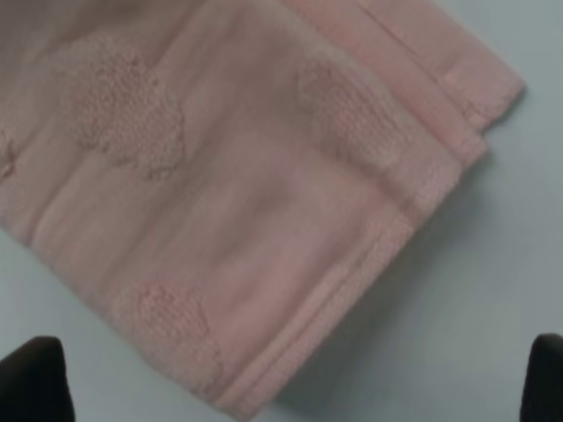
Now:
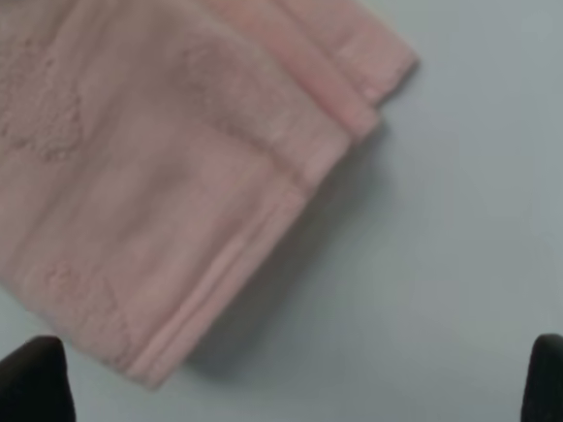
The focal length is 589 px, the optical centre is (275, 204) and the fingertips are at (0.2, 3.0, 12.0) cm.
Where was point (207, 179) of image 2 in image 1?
[311, 204]
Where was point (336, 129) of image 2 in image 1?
[449, 157]
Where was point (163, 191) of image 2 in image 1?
[264, 214]
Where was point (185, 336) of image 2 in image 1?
[281, 367]
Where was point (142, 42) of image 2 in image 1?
[253, 64]
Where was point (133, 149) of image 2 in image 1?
[236, 171]
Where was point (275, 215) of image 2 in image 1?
[381, 243]
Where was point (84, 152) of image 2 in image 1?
[186, 172]
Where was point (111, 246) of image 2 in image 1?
[208, 269]
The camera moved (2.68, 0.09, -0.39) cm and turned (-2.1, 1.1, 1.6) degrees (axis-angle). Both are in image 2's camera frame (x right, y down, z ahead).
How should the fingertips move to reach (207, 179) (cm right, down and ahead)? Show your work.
Match in image 1: (311, 204)
Lens distortion: small
Corrected for the turn = (311, 204) rotated by (2.1, -1.1, -1.6) degrees = (299, 182)
Shift in x = 299 - 207 = 92 px
Pixels from centre = 299 - 275 = 24 px
Depth = (focal length * move right - pixels from centre * move ahead) / shift = (589 * 2.68 - 24 * (-0.39)) / 92 = (1578.52 - (-9.36)) / 92 = 1587.88 / 92 = 17.3 cm
Right of the camera = (x - centre x) * depth / focal length = (207 - 275) * 17.3 / 589 = -2.0 cm
Down from the camera = (y - centre y) * depth / focal length = (179 - 204) * 17.3 / 589 = -0.7 cm
From the fingertips = (right, down, depth) - fingertips = (-2.0, -0.7, 17.3) - (0.2, 3.0, 12.0) = (-2.2, -3.7, 5.3) cm
If I closed now, would that point be between the fingertips? no
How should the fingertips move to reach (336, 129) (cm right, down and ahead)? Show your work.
Match in image 1: (449, 157)
Lens distortion: small
Corrected for the turn = (449, 157) rotated by (2.1, -1.1, -1.6) degrees = (436, 131)
Shift in x = 436 - 336 = 100 px
Pixels from centre = 436 - 275 = 161 px
Depth = (focal length * move right - pixels from centre * move ahead) / shift = (589 * 2.68 - 161 * (-0.39)) / 100 = (1578.52 - (-62.79)) / 100 = 1641.31 / 100 = 16.4 cm
Right of the camera = (x - centre x) * depth / focal length = (336 - 275) * 16.4 / 589 = 1.7 cm
Down from the camera = (y - centre y) * depth / focal length = (129 - 204) * 16.4 / 589 = -2.1 cm
From the fingertips = (right, down, depth) - fingertips = (1.7, -2.1, 16.4) - (0.2, 3.0, 12.0) = (1.5, -5.1, 4.4) cm
If I closed now, would that point be between the fingertips? no
